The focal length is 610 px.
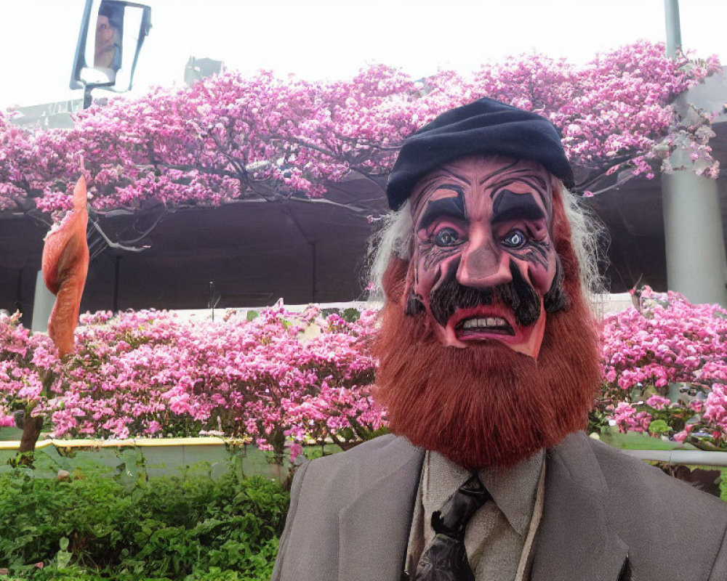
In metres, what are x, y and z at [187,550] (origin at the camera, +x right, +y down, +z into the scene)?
(-0.87, 1.29, 3.04)

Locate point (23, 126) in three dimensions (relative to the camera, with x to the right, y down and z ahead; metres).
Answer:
(-2.95, -1.43, 5.31)

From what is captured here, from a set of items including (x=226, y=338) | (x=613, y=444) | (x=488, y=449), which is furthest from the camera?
(x=226, y=338)

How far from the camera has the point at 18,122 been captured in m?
5.32

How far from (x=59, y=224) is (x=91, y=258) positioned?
91 cm

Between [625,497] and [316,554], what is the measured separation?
0.55m

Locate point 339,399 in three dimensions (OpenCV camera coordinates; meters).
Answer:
(-0.13, 0.60, 3.35)

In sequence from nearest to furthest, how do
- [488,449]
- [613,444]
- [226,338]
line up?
1. [488,449]
2. [613,444]
3. [226,338]

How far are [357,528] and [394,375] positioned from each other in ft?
0.96

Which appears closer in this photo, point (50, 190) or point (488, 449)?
point (488, 449)

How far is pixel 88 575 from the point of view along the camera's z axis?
2.89m

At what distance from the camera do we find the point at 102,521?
314cm

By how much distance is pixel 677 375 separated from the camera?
3080 millimetres

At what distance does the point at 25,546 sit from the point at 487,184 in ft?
9.86

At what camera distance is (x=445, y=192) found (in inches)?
45.2

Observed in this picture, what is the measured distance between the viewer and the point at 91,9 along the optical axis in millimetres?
4328

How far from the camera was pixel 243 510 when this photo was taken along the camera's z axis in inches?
129

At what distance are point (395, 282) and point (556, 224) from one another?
351mm

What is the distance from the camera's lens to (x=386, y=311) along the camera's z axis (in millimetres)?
1331

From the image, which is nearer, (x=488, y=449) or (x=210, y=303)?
(x=488, y=449)

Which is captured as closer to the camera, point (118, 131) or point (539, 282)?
point (539, 282)

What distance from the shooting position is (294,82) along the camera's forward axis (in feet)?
14.6

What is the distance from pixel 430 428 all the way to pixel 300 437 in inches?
92.9
